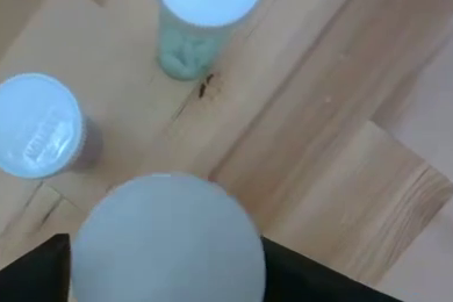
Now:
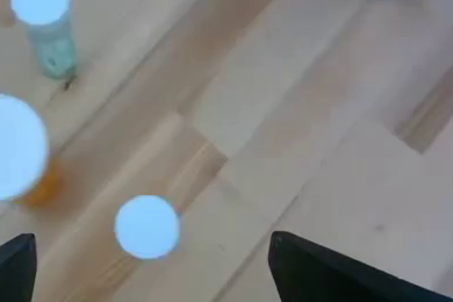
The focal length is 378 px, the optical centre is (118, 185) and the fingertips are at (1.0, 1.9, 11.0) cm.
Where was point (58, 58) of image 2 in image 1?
[192, 53]
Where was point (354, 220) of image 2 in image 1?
out of view
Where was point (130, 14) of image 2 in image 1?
out of view
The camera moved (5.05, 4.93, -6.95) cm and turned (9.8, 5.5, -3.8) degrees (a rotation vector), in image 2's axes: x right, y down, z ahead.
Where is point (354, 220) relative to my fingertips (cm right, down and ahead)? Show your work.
In image 1: out of view, so can't triangulate
Depth by eye ≈ 21.7 cm
Right of the camera ≈ 13.7 cm
Down from the camera ≈ 2.0 cm
From the fingertips = (right, down, depth) - fingertips = (13.7, 2.0, 21.7) - (1.0, 1.9, 11.0) = (12.7, 0.1, 10.7) cm
Between the fingers? no
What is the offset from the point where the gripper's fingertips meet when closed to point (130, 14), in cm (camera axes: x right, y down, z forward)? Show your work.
In image 1: out of view, so can't triangulate
Depth by eye ≈ 23.1 cm
Right of the camera = (x - centre x) * depth / focal length = (130 - 118) * 23.1 / 378 = 0.7 cm
Down from the camera = (y - centre y) * depth / focal length = (14 - 185) * 23.1 / 378 = -10.5 cm
From the fingertips = (right, down, depth) - fingertips = (0.7, -10.5, 23.1) - (1.0, 1.9, 11.0) = (-0.3, -12.4, 12.1) cm
Between the fingers? no
